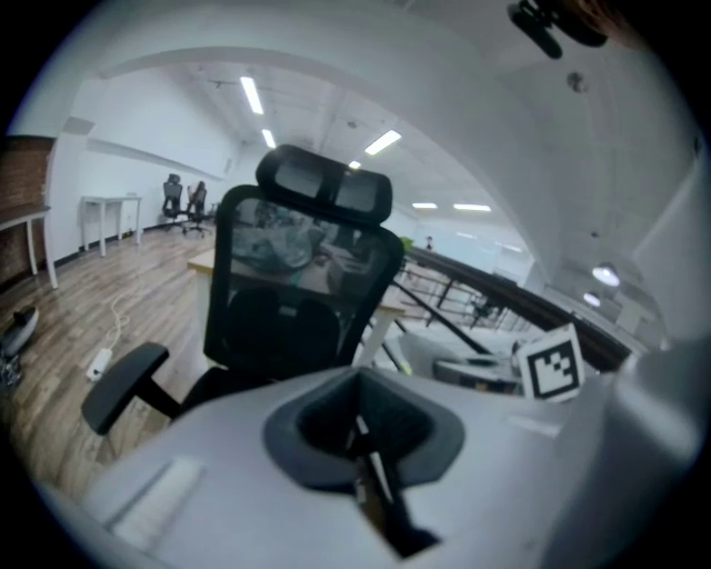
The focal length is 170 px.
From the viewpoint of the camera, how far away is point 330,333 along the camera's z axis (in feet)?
1.44

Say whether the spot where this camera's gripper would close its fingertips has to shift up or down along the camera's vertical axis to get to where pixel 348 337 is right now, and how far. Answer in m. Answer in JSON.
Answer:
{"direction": "down", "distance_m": 0.091}

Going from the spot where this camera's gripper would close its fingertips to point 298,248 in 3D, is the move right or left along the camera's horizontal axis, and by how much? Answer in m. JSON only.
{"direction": "left", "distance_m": 0.156}

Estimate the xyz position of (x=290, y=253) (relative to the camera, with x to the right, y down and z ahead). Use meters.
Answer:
(-0.168, -0.080, 0.403)

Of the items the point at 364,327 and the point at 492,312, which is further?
the point at 492,312

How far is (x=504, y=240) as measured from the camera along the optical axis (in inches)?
153.28

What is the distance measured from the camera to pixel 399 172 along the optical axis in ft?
15.17

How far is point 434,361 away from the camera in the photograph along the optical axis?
8.88 inches

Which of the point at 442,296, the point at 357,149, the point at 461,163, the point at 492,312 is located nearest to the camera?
the point at 461,163

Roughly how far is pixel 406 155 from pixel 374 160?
1203mm

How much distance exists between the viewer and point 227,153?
351.3cm

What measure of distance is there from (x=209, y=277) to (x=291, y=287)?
29.3 cm

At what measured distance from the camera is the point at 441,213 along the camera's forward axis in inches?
212.44

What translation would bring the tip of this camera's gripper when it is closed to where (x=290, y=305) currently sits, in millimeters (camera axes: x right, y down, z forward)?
(-178, -3, 300)

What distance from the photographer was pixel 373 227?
0.43 meters

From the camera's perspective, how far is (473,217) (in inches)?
181.89

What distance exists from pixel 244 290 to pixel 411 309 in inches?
87.10

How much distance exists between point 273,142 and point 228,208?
5.55 m

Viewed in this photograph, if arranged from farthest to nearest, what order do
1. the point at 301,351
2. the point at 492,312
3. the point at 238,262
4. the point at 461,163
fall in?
1. the point at 492,312
2. the point at 461,163
3. the point at 301,351
4. the point at 238,262

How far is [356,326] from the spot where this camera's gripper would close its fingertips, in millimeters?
349

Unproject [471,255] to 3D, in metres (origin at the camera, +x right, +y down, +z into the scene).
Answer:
(3.548, -0.942, 4.506)

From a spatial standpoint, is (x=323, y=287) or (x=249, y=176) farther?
(x=249, y=176)

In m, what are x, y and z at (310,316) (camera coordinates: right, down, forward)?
(-0.121, 0.081, 0.424)

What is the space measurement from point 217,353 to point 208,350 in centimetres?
3.0

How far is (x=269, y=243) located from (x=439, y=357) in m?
0.44

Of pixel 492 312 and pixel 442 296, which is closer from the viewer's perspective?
pixel 442 296

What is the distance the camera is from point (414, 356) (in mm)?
259
